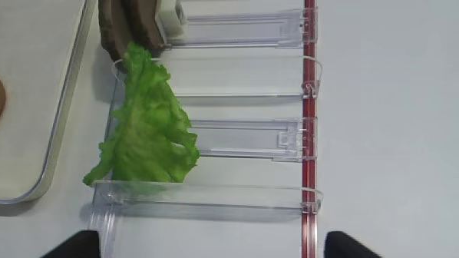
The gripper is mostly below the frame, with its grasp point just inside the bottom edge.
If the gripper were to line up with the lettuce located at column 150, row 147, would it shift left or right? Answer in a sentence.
In the photo, the lettuce located at column 150, row 147 is found to the left of the gripper.
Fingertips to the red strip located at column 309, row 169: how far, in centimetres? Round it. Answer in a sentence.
The gap between the jaw tips and the red strip located at column 309, row 169 is about 21 centimetres.
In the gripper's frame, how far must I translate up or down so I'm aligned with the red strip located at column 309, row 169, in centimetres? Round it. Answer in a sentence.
In the gripper frame, the vertical correction needed to align with the red strip located at column 309, row 169 is 5 centimetres down.
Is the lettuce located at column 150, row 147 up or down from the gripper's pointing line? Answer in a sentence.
In the gripper's frame, the vertical direction toward the lettuce located at column 150, row 147 is down.
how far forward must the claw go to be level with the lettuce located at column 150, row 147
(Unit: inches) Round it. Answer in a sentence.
In the pointing direction, the distance still to close between the jaws and the lettuce located at column 150, row 147 is 7 inches.
